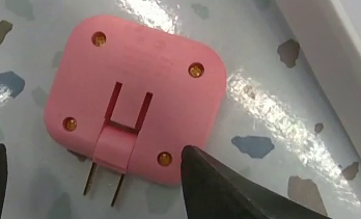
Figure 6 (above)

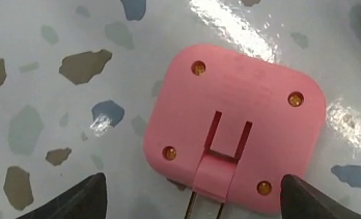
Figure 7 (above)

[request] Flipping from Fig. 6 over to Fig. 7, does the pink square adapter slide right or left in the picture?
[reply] Right
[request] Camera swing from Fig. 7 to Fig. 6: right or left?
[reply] Right
